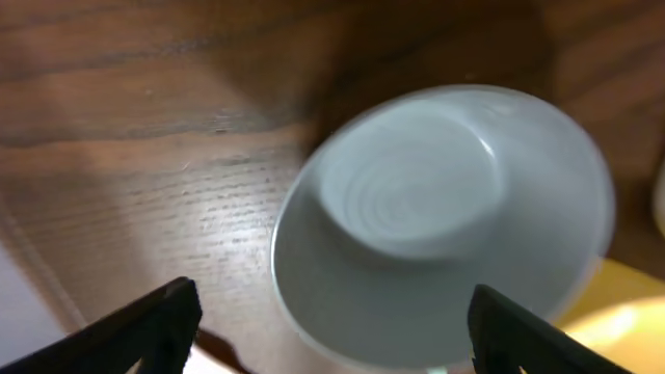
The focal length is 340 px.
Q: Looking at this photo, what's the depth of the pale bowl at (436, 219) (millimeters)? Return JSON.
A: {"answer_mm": 164}
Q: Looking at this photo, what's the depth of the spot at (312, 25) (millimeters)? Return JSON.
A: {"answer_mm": 125}
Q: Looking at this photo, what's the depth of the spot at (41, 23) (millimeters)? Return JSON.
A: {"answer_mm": 118}
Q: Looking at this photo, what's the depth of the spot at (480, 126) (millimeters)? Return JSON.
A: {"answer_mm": 145}
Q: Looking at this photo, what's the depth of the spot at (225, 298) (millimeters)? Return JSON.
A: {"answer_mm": 175}
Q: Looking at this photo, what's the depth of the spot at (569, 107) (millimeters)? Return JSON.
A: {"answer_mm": 145}
